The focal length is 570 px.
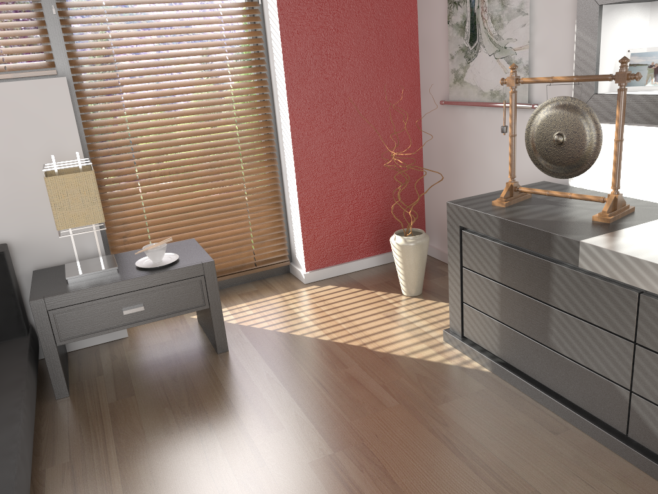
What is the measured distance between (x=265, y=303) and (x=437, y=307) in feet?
2.91

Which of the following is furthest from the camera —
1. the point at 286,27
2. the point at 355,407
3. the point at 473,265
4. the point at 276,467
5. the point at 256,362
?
the point at 286,27

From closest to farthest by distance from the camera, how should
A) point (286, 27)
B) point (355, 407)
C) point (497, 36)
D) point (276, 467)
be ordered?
point (276, 467), point (355, 407), point (497, 36), point (286, 27)

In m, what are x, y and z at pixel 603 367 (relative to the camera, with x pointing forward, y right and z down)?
(1.68, 0.81, 0.35)

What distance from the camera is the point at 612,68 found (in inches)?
84.7

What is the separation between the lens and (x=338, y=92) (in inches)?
118

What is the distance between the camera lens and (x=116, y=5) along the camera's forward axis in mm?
2615

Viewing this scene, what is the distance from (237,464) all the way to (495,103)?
1904 mm

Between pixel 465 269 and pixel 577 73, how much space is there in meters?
0.87

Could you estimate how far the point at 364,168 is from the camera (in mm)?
3173

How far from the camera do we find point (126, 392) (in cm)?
225

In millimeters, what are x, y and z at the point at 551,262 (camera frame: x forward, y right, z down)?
(1778, 695, 49)

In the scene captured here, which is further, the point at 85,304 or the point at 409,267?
the point at 409,267

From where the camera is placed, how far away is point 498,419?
1879mm

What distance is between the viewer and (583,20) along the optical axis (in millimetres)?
2120

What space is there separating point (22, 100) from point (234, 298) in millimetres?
1368

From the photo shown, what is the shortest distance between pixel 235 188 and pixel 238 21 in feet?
2.77

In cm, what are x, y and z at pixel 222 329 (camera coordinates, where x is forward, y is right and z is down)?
(246, -46, 36)

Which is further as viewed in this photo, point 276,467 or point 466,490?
point 276,467

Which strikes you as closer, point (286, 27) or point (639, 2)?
point (639, 2)

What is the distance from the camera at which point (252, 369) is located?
233cm

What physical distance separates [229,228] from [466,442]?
180cm

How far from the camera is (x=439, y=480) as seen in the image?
5.37ft
